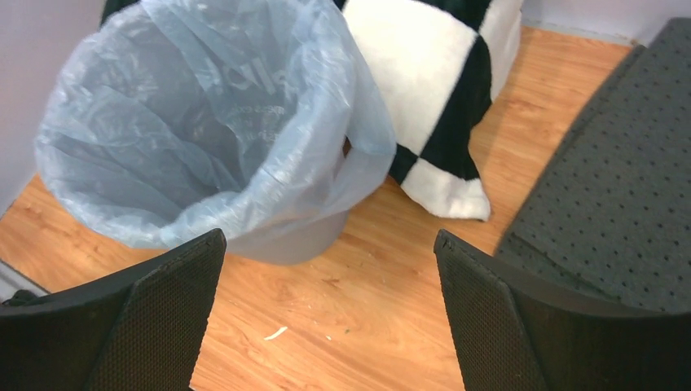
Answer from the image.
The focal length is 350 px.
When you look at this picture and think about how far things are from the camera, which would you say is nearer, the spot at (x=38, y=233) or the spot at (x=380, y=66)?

spot at (x=380, y=66)

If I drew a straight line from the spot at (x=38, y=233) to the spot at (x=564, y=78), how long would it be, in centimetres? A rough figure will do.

89

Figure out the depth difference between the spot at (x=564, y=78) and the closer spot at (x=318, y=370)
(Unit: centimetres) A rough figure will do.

8

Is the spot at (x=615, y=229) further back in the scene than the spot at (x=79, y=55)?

Yes

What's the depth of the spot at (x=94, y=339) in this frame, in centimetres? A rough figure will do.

7

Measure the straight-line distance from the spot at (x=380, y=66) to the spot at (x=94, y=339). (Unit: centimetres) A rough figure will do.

37

